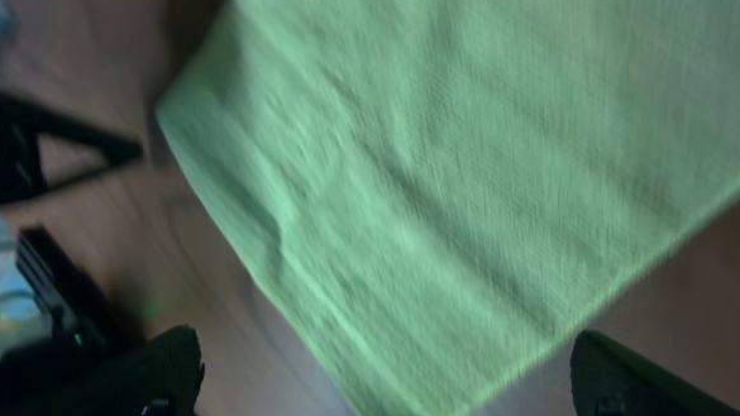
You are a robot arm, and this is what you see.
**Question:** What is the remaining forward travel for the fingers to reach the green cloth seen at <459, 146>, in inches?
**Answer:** 5.5 in

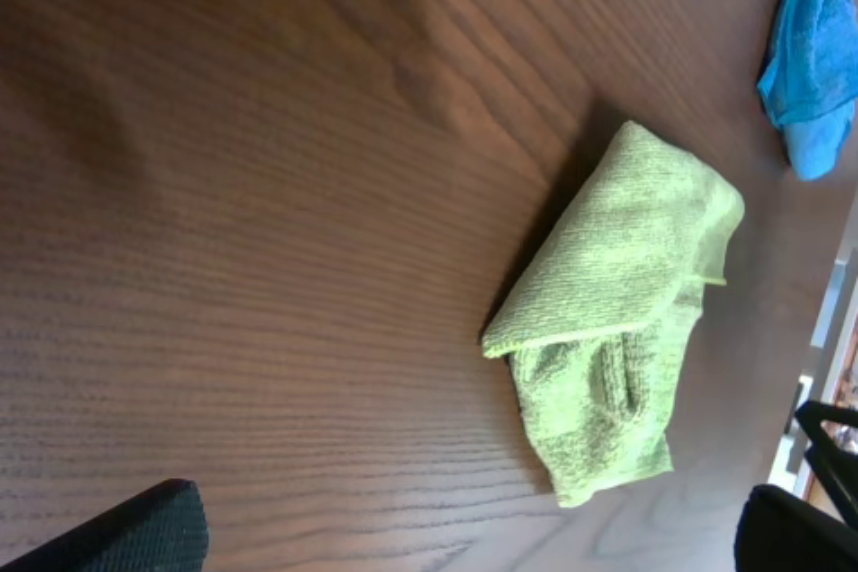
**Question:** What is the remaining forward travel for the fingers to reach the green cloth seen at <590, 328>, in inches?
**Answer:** 6.8 in

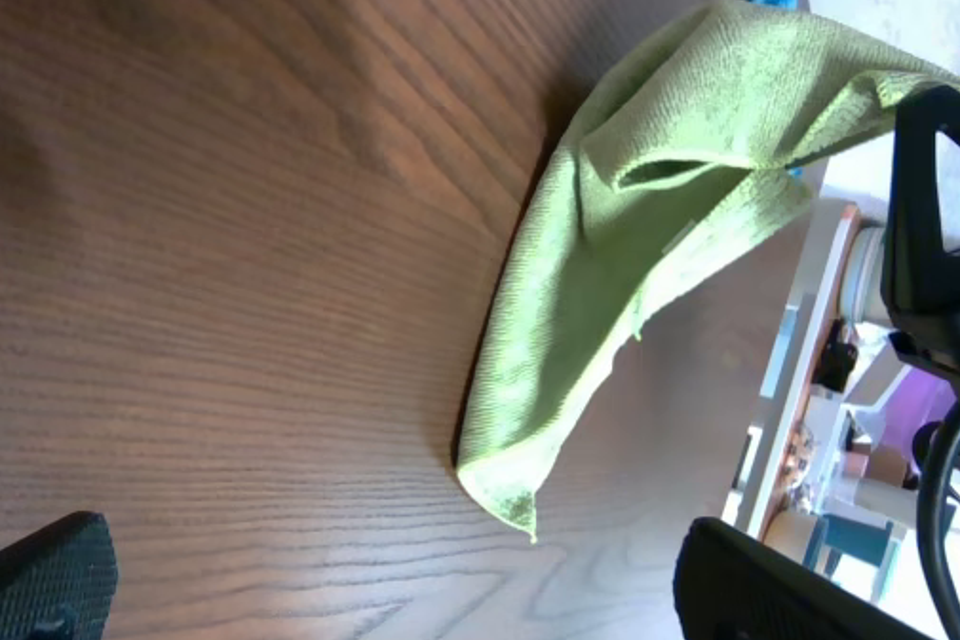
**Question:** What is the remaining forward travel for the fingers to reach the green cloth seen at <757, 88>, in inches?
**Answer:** 7.8 in

